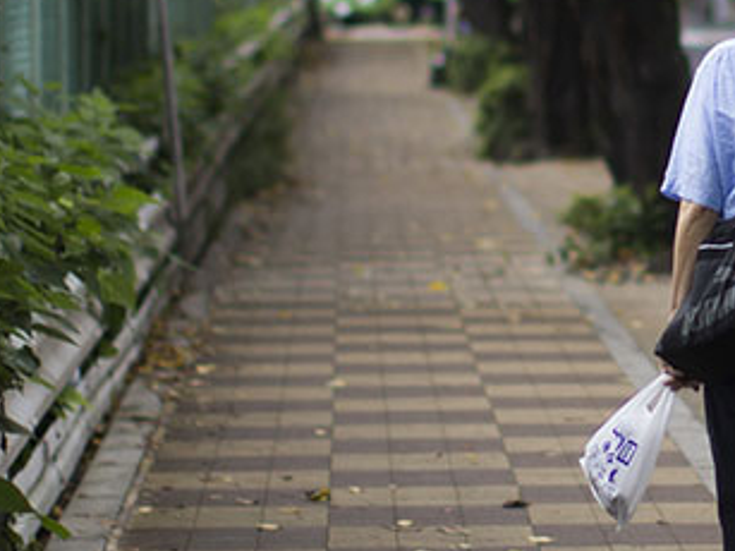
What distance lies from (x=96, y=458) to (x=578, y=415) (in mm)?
2220

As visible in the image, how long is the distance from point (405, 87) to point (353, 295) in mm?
26793

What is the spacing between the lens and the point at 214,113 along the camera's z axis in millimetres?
19507

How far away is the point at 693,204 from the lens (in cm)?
547

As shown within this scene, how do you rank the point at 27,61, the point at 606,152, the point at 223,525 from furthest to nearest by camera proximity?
the point at 606,152, the point at 27,61, the point at 223,525

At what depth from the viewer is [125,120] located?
48.6ft

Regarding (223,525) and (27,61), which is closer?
(223,525)

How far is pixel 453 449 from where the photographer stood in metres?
9.66

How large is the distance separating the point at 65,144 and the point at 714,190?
15.2ft

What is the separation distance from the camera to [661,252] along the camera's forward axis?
662 inches

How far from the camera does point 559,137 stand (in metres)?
26.7

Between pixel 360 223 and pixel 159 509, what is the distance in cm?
1183

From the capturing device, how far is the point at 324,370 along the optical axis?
39.2ft

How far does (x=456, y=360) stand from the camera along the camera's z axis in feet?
40.2

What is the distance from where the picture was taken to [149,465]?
30.5 ft

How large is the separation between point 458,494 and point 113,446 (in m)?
1.61

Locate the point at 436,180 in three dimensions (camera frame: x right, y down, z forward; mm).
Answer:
(687, -938, 24487)

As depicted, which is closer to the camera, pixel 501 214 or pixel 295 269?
pixel 295 269

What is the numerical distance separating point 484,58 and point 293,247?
64.9 ft

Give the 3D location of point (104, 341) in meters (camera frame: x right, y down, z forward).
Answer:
(-1.04, 0.26, 9.69)

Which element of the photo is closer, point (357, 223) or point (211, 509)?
point (211, 509)

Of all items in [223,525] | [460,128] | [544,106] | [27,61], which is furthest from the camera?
[460,128]

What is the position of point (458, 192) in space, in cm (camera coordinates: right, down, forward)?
(85, -77, 2311)
